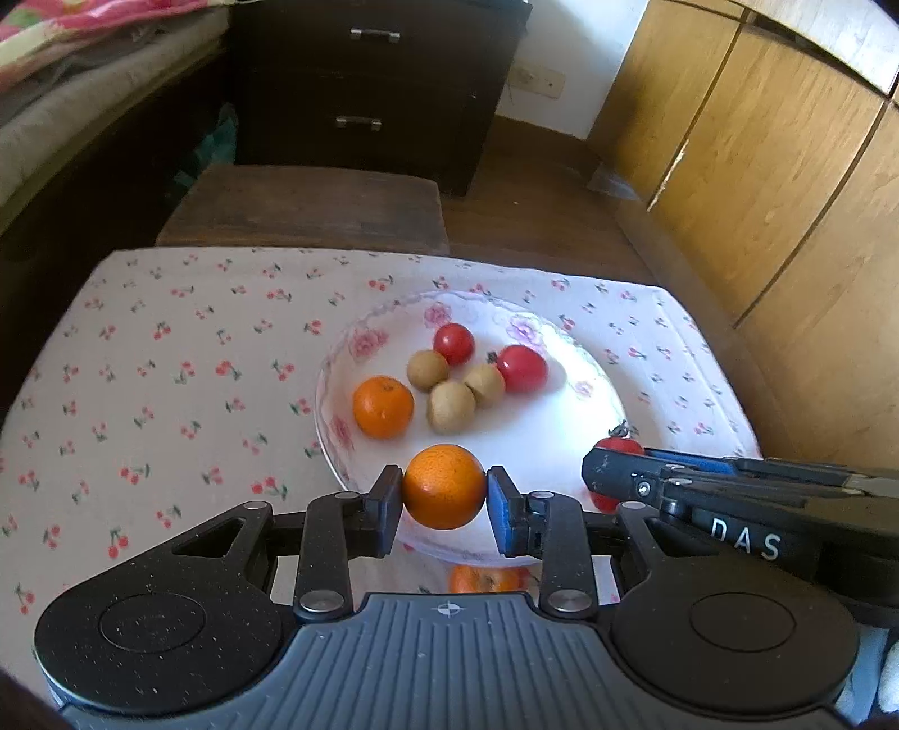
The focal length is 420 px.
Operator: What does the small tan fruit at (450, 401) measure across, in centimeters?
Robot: The small tan fruit at (450, 401): about 2.7 centimeters.
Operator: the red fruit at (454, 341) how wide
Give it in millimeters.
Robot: About 27 millimeters.
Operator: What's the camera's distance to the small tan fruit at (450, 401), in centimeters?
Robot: Its depth is about 23.8 centimeters.
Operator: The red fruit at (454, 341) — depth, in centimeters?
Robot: That's 26.7 centimeters.
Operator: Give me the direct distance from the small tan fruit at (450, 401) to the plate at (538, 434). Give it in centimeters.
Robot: Roughly 6.6 centimeters in a straight line.
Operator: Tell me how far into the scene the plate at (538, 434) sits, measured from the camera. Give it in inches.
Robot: The depth is 10.4 inches.
